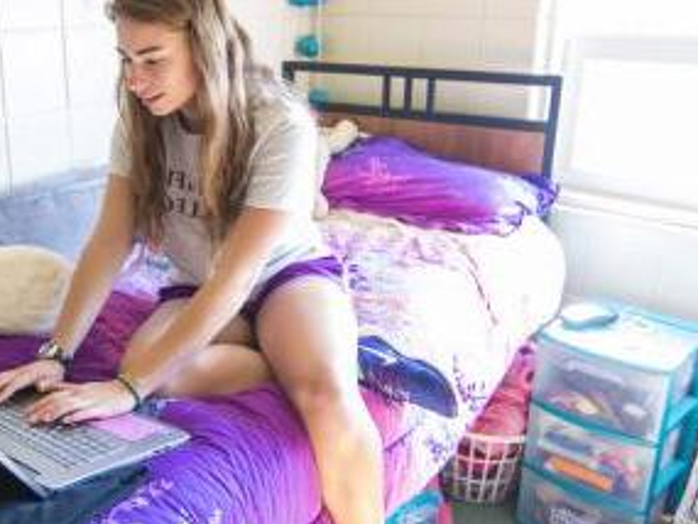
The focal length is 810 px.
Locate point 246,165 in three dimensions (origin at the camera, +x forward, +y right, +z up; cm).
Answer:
(140, -18, 17)

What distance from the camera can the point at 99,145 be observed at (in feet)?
7.09

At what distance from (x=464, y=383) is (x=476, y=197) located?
27.0 inches

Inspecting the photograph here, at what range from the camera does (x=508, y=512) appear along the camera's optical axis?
2.14 metres

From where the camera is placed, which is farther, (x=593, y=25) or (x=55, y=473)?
(x=593, y=25)

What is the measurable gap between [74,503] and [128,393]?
29 centimetres

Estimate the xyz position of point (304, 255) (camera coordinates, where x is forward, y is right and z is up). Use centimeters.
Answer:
(155, -9, 1)

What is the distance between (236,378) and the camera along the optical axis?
139 centimetres

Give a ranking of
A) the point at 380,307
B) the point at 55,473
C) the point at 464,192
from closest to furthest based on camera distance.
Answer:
1. the point at 55,473
2. the point at 380,307
3. the point at 464,192

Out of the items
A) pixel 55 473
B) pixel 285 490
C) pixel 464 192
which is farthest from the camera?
pixel 464 192

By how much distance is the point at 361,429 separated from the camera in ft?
4.34

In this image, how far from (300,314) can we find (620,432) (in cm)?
87

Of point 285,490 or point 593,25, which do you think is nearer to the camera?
point 285,490

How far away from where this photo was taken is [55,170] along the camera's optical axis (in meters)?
2.04

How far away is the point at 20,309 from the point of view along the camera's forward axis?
144 centimetres

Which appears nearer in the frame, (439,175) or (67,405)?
(67,405)

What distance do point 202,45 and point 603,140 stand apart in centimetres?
162

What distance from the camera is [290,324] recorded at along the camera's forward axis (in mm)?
1392

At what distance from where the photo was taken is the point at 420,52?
2.74m

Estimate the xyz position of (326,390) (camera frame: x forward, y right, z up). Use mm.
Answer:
(1320, -43, -207)

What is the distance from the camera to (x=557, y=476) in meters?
1.99

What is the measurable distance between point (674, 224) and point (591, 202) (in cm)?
24

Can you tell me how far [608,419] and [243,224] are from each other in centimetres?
100
